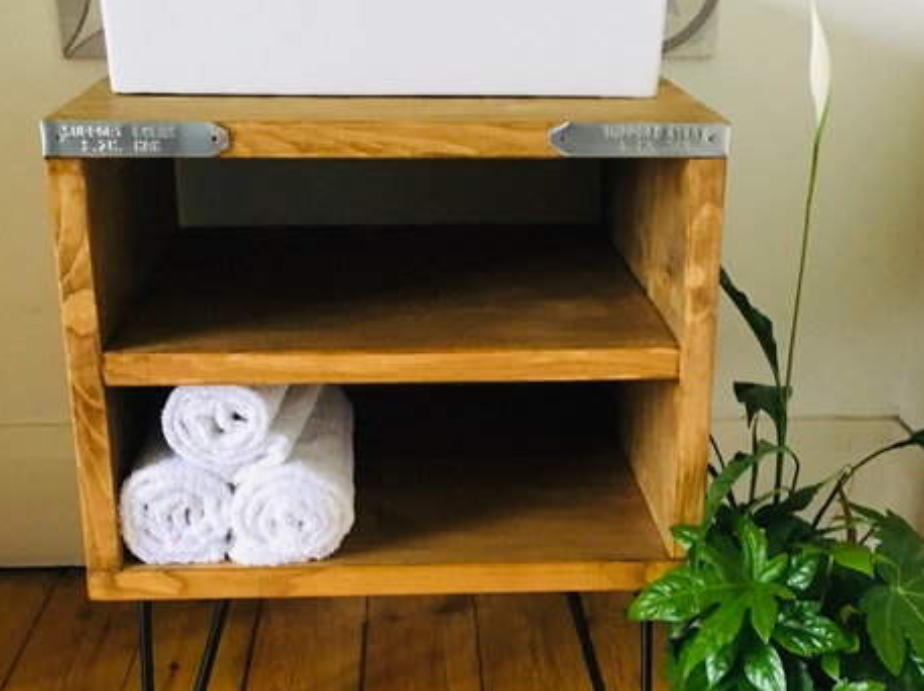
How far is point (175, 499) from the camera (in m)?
1.14
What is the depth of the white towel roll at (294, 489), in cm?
113.9
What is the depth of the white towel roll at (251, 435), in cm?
113.2
